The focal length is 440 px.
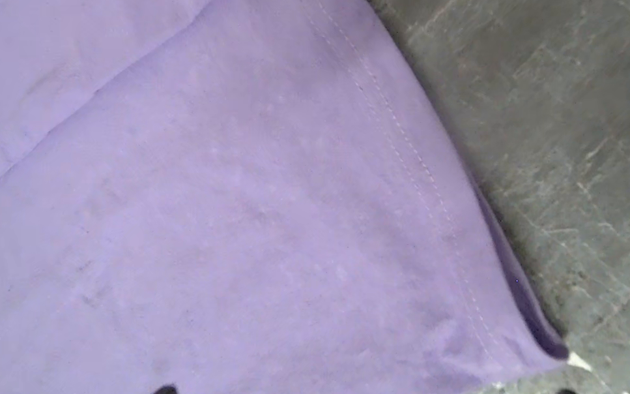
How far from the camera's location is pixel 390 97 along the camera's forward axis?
0.510 feet

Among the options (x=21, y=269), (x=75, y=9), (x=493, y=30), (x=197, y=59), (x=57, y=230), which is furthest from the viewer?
(x=21, y=269)

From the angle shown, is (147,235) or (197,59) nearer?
(197,59)

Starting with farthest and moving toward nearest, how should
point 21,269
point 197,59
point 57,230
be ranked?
point 21,269, point 57,230, point 197,59

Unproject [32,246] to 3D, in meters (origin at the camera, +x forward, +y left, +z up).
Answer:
(0.272, 0.157, -0.024)

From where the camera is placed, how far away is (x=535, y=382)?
15.1 cm

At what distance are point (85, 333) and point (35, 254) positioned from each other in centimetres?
5.2

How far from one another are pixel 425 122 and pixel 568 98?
4.7 cm

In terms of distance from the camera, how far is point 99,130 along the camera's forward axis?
0.232m

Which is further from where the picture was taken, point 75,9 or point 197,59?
point 75,9

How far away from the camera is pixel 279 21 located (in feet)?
0.572

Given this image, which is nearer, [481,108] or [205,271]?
[481,108]

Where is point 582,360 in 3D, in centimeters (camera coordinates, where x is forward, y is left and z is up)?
(14.3, -9.1, -5.1)

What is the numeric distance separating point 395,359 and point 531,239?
0.068m

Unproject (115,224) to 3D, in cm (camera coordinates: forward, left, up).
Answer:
(23.7, 9.8, -1.1)

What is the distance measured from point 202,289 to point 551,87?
0.558 feet

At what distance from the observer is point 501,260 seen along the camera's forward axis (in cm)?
14.5

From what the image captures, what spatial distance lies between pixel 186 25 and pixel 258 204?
81mm

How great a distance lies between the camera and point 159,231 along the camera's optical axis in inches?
8.81

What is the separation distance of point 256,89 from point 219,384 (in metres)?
0.132

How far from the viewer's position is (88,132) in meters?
0.236

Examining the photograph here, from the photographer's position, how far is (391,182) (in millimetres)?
162

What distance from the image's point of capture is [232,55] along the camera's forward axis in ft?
0.615
